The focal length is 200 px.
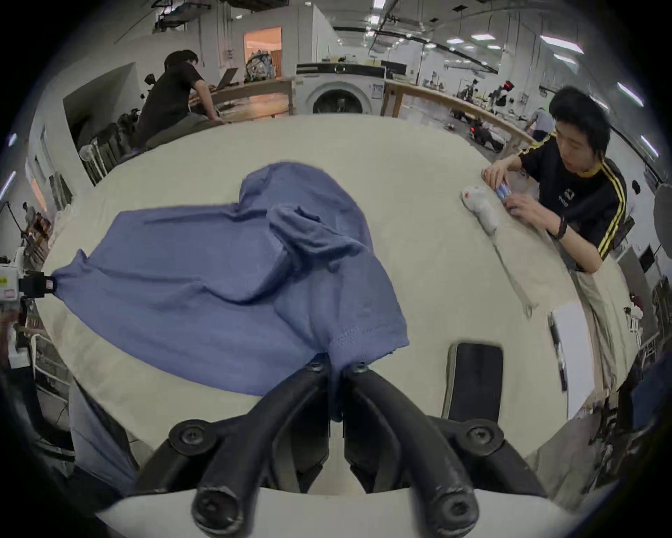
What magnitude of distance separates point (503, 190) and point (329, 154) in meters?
0.503

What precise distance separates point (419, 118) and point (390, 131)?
13.312 ft

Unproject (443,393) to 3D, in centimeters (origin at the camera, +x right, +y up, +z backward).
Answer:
(11.5, -13.2, -16.6)

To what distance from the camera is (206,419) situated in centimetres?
14.5

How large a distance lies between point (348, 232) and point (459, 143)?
0.823m

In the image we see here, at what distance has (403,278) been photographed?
0.819 feet

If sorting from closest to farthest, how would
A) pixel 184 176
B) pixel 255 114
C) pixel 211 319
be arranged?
pixel 211 319 < pixel 184 176 < pixel 255 114

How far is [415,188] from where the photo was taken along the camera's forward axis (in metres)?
0.377

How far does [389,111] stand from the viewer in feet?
3.652

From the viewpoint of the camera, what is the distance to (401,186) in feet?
1.236

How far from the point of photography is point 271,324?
0.214 metres

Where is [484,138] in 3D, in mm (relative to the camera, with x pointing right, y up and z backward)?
(2730, 2391, -2438)

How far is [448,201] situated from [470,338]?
288mm

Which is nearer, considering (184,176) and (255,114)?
(184,176)

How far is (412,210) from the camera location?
13.08 inches

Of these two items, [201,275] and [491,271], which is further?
[491,271]

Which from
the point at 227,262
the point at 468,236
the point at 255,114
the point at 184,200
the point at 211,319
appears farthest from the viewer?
the point at 255,114

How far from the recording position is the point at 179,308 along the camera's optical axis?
199 millimetres

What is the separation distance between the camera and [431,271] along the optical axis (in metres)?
0.257

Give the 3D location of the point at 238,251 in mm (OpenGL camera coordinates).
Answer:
(-141, 25, -265)

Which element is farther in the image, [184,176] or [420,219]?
[184,176]

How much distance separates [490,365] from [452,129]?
468.2 cm

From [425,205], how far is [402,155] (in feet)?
0.765
